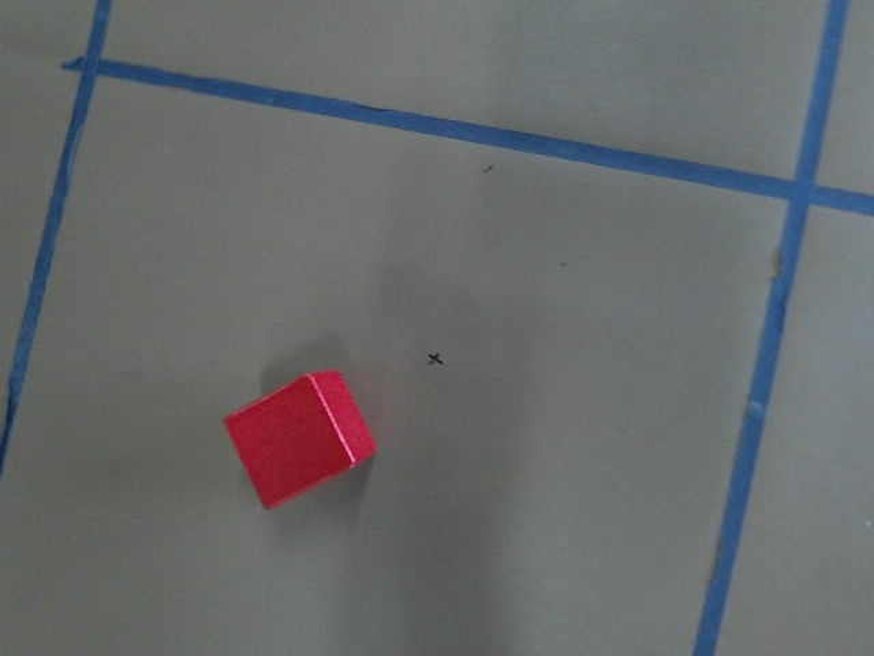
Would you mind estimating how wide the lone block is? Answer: 6.6 cm
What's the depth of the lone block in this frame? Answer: 29.5 cm
